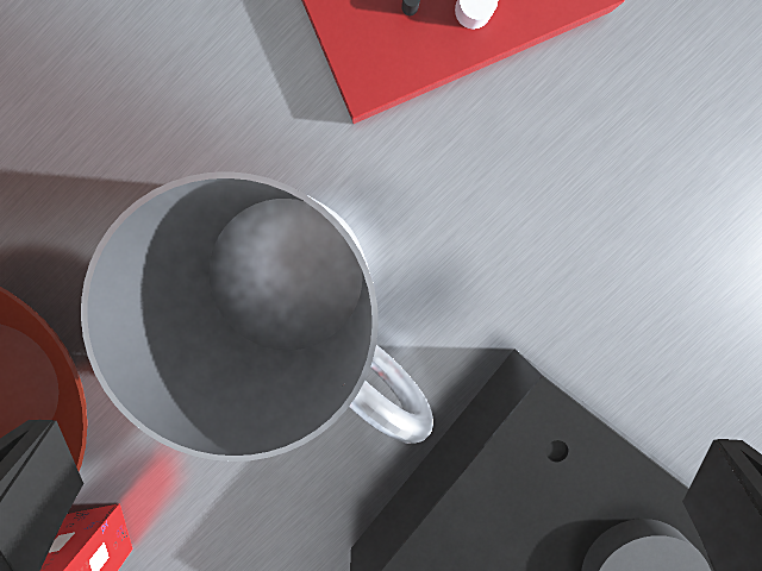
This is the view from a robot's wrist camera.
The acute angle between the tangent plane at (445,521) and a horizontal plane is 0°.
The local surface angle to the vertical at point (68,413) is 43°.
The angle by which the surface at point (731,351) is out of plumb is 90°.
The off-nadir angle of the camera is 8°.
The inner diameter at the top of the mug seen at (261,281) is 8 cm.
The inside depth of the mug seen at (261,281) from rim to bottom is 11 cm.
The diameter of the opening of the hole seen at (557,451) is 1 cm.
